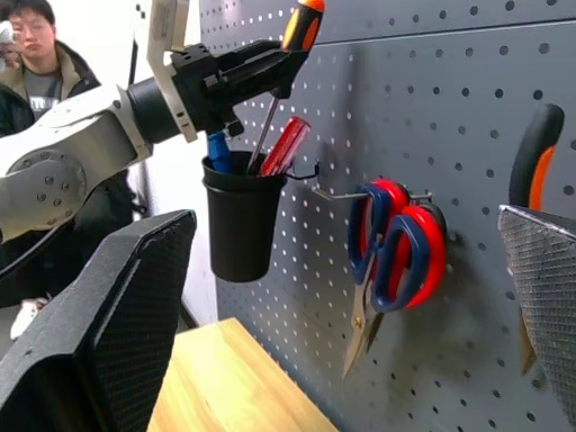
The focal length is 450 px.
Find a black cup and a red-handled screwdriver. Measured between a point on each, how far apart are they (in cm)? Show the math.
Black cup: at (243, 223), depth ≈ 42.6 cm
Red-handled screwdriver: at (284, 146), depth ≈ 41.6 cm
Difference across the image ≈ 8.2 cm
Depth difference = 42.6 - 41.6 = 1.0 cm
Total distance = √(difference across the image² + depth difference²) = √(8.2² + 1.0²) = 8.3 cm
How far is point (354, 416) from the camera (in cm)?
47.7
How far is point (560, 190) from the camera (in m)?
0.24
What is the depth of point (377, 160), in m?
0.37
